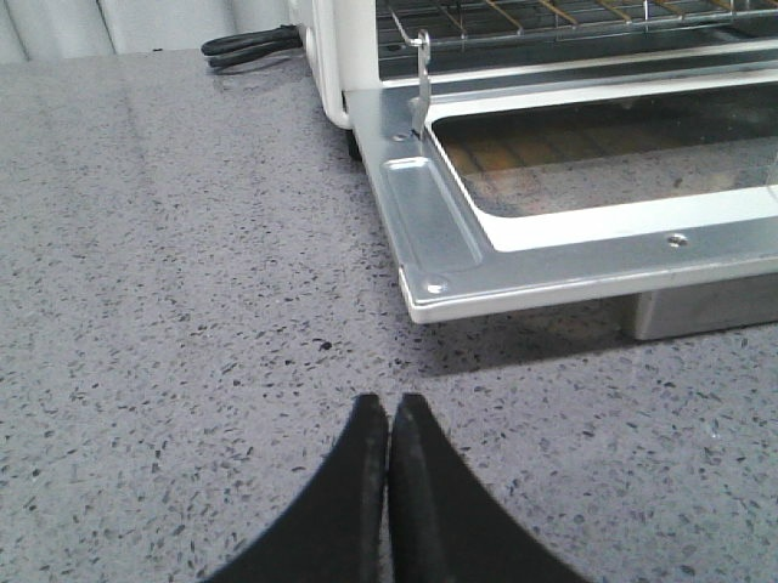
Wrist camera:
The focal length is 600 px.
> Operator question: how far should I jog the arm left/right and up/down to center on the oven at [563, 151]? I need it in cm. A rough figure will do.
9 right, 2 up
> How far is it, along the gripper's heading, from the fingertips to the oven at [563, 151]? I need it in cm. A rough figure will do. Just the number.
20
